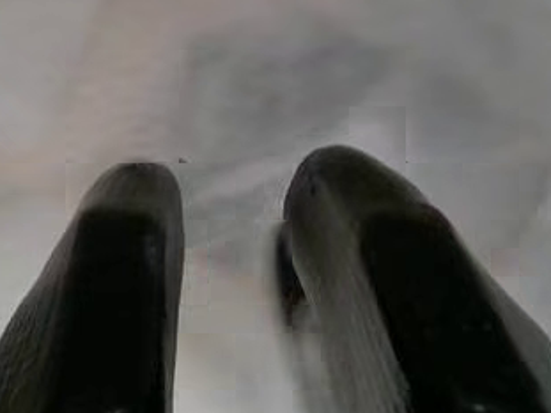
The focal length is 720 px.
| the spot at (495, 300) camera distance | 78 mm |
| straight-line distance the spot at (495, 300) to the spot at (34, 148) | 600 mm |
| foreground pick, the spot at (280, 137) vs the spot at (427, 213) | The spot at (427, 213) |
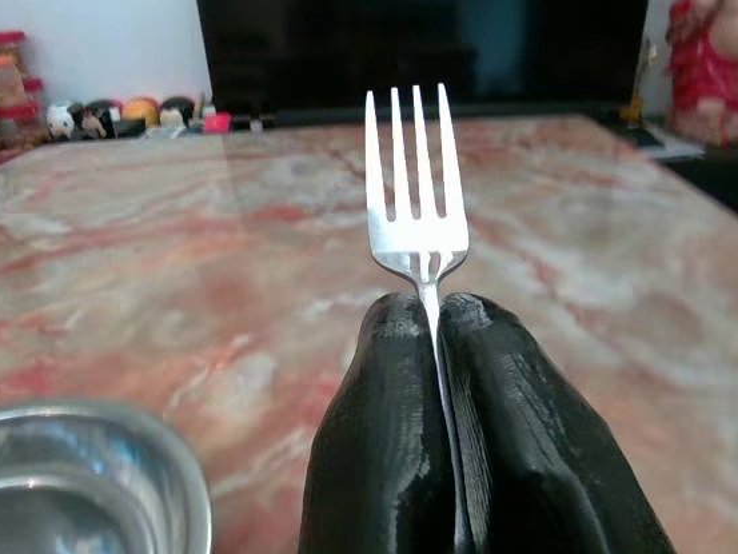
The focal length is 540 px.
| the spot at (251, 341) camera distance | 341 mm |
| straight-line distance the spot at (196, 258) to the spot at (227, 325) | 116 mm |
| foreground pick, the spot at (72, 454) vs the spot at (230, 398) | The spot at (72, 454) |
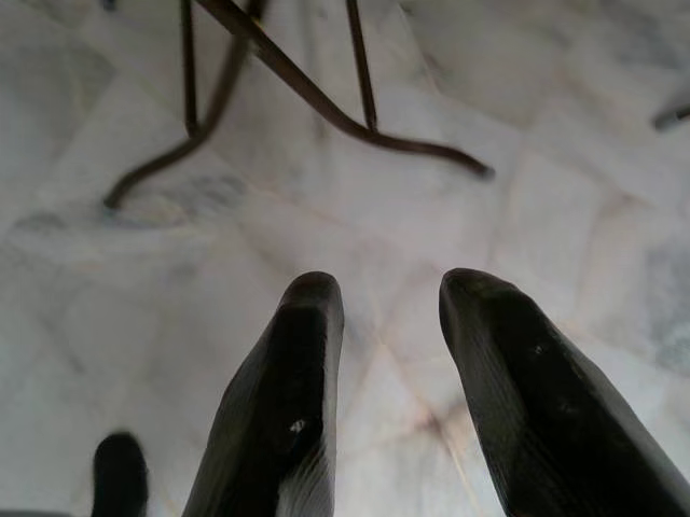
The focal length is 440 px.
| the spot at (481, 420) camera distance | 81 mm |
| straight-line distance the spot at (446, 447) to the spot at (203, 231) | 509 mm |
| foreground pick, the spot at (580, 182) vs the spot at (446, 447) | The spot at (446, 447) |
